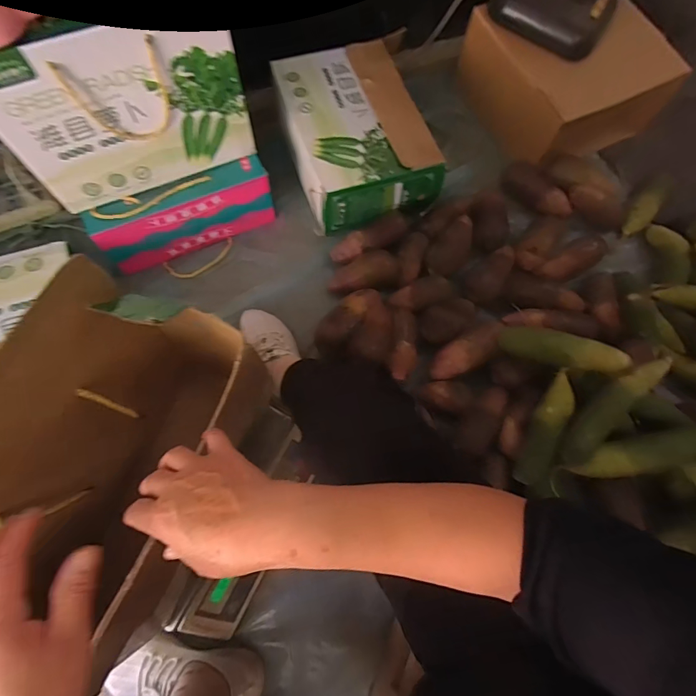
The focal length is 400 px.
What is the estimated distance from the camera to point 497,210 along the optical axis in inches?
34.05

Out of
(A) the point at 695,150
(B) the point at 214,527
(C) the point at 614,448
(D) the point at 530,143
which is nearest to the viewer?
(B) the point at 214,527

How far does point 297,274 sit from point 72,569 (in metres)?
0.664

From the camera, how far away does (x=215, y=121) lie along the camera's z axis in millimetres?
698

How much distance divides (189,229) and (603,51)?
3.059ft

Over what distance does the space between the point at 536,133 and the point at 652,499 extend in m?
0.775

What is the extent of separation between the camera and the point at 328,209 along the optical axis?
32.08 inches

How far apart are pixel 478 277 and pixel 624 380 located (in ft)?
1.069

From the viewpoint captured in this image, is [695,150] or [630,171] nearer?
[630,171]

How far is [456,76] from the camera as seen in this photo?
1.039 metres

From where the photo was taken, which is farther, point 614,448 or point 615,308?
point 615,308

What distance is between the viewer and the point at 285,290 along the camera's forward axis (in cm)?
83.7

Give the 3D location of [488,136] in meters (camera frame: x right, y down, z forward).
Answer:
(0.348, -0.522, 1.001)

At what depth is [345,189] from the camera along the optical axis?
784mm

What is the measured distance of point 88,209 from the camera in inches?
28.45

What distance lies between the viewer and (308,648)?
2.116 feet

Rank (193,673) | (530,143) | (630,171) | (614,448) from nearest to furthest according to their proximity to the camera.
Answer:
(193,673) → (614,448) → (530,143) → (630,171)

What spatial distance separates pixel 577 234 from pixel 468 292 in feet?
1.048

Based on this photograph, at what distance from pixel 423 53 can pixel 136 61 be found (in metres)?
0.773

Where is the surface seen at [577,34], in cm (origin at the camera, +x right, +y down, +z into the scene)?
(47.5, -64.7, 83.6)

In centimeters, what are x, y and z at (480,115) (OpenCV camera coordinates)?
(32.5, -57.2, 99.4)

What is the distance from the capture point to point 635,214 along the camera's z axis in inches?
36.22

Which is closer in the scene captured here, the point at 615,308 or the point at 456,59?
the point at 615,308
